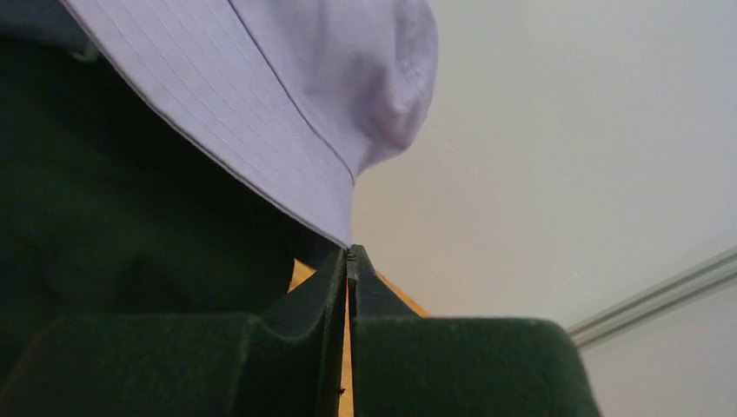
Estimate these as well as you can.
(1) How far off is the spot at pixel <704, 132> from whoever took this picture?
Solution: Around 46.1 cm
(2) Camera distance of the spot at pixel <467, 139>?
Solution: Around 50.7 cm
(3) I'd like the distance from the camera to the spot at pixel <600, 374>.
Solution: Around 57.0 cm
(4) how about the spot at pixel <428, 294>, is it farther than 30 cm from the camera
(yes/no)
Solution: Yes
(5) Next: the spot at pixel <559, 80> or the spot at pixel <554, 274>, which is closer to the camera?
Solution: The spot at pixel <559, 80>
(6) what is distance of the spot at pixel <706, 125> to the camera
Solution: Around 45.7 cm
